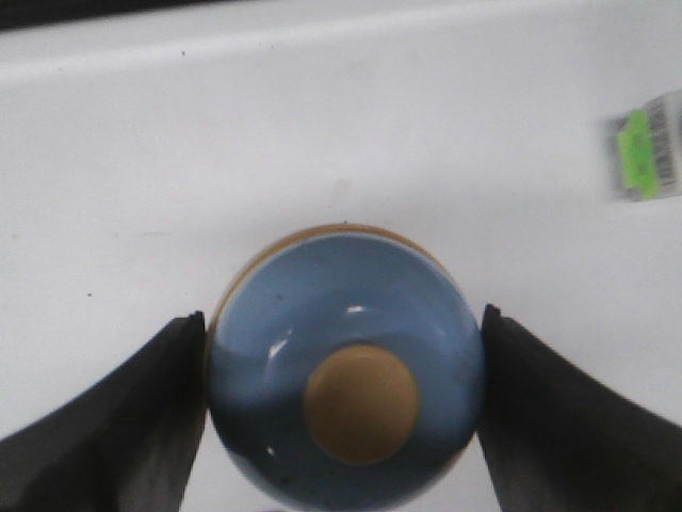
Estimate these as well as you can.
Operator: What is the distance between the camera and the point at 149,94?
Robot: 0.223m
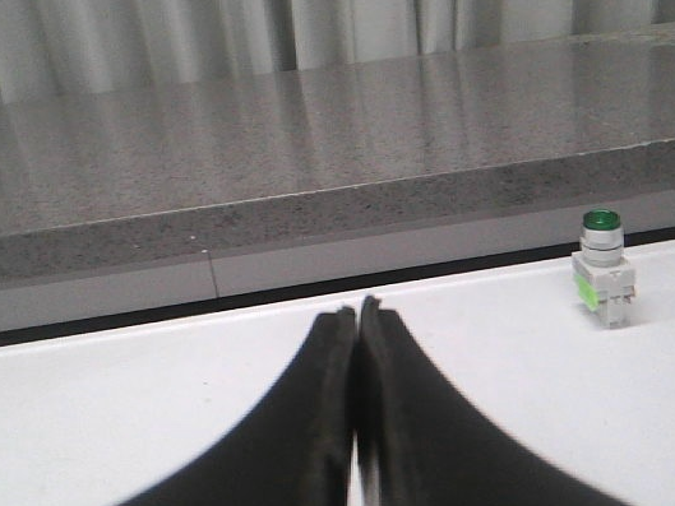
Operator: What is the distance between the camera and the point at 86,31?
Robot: 1.012m
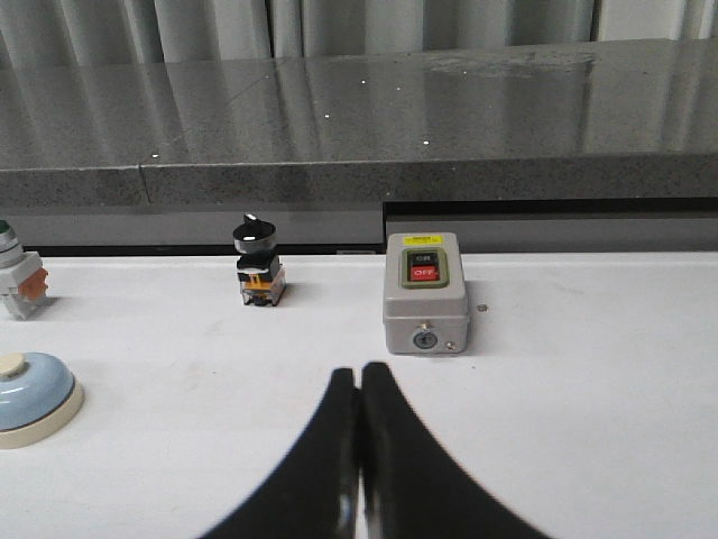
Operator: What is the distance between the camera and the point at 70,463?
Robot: 0.328m
